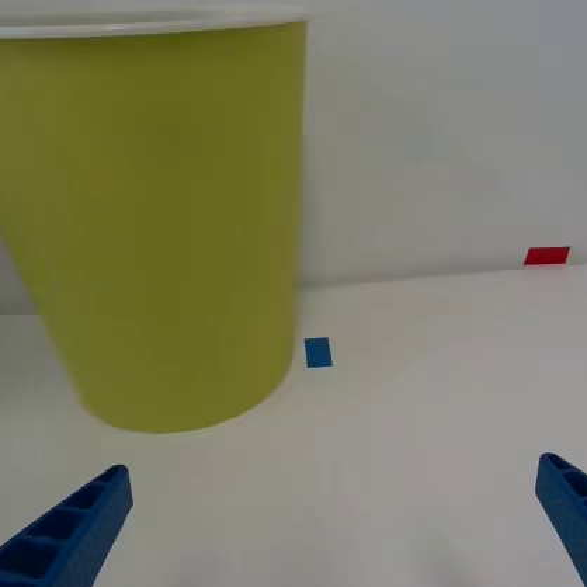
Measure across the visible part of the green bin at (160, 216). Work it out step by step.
Actual size ≈ 28.0 cm
Edge pixels: (153, 11), (153, 431)
Size in pixels = 431 - 11 = 420 px
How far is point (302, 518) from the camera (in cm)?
29.2
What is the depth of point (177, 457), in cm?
33.0
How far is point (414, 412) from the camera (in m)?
0.363
